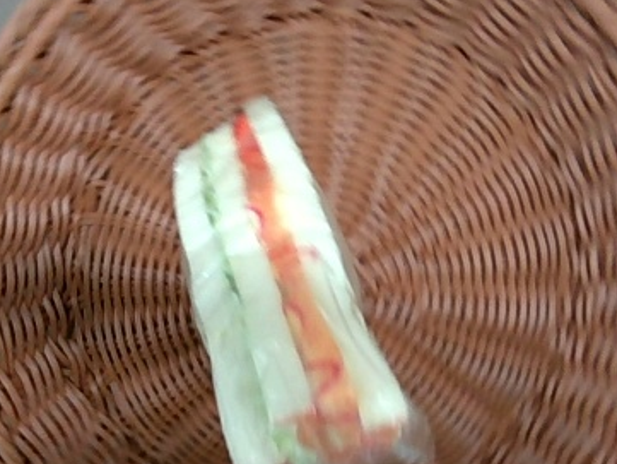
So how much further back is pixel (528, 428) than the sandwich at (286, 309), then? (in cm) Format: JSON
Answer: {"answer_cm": 9.3}
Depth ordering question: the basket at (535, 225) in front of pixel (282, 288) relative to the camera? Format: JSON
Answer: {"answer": false}
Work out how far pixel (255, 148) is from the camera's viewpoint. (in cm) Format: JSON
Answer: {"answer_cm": 24.3}
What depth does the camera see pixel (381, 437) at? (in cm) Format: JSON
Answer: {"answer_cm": 16.7}
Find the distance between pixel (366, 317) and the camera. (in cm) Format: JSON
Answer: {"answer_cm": 28.3}
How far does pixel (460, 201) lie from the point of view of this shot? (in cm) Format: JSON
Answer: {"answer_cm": 28.2}
